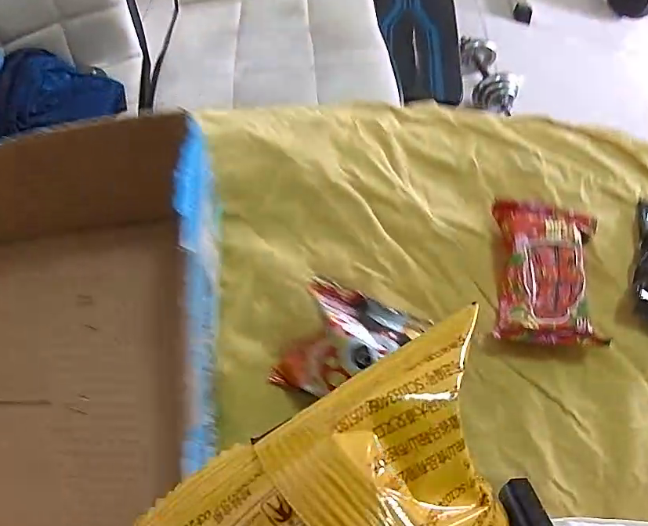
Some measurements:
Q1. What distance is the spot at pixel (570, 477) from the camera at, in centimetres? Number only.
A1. 28.5

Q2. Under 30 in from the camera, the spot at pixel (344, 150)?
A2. Yes

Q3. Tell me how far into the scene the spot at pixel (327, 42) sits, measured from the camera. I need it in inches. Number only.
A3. 33.8

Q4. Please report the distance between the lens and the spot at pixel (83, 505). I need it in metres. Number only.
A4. 0.264

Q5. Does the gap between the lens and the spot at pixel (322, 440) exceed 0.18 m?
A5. No

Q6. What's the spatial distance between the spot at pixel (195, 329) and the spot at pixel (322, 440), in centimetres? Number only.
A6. 18.6

